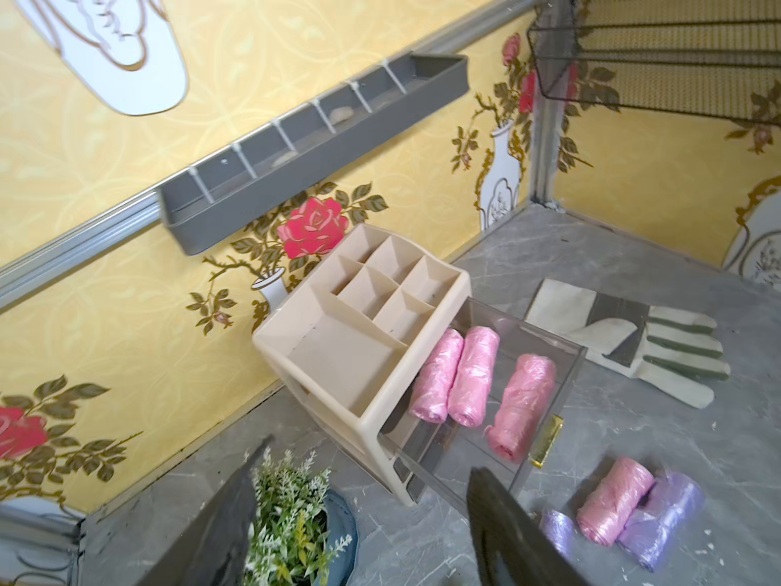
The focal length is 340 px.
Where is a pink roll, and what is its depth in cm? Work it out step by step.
Pixel: (475, 371)
Endpoints: (462, 424), (482, 326)
Apparent size = √((482 − 462)² + (424 − 326)²) = 100 px
True size ≈ 10.6 cm
Distance from the camera = focal length × true size ÷ apparent size = 340 × 10.6 ÷ 100 = 36.0 cm
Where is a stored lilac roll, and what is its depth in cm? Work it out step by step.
Pixel: (677, 498)
Endpoints: (633, 555), (689, 478)
Apparent size = √((689 − 633)² + (555 − 478)²) = 95 px
True size ≈ 10.6 cm
Distance from the camera = focal length × true size ÷ apparent size = 340 × 10.6 ÷ 95 = 37.9 cm
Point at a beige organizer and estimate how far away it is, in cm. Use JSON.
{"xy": [347, 340], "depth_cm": 39.7}
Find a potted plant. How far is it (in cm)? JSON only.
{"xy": [299, 563], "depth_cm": 33.6}
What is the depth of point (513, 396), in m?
0.337
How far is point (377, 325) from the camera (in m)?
0.358
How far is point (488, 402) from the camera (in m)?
0.361
